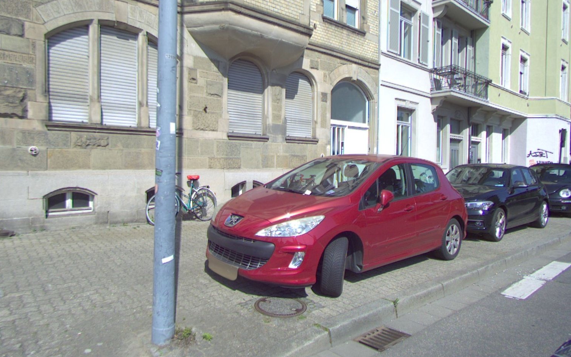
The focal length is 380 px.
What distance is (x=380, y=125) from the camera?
42.4 ft

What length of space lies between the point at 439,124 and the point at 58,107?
1414 centimetres

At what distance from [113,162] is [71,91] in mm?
1441

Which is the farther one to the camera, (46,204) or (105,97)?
(105,97)

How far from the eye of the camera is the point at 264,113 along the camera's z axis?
9624 millimetres

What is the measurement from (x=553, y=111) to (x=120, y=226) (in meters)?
23.7

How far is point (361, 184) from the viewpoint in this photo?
174 inches

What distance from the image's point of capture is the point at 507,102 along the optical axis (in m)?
19.2

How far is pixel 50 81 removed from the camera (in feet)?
20.8

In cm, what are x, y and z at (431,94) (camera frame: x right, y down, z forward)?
(576, -321, 1527)

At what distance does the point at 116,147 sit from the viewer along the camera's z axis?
700cm

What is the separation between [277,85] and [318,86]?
1.58m

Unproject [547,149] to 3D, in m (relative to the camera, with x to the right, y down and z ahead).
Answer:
(14.48, -1.55, 21.92)

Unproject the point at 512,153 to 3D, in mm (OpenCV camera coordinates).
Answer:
(12973, -1408, 22514)

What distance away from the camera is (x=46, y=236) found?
588 centimetres

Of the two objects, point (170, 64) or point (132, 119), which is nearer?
point (170, 64)

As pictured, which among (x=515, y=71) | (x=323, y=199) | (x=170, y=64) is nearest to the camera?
(x=170, y=64)

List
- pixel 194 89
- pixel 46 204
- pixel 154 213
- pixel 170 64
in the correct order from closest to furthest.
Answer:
pixel 170 64, pixel 46 204, pixel 154 213, pixel 194 89

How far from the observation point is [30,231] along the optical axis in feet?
19.8

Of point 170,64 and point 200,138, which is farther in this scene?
point 200,138

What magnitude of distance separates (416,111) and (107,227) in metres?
12.0

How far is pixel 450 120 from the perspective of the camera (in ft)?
54.8

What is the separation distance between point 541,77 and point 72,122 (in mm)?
23996
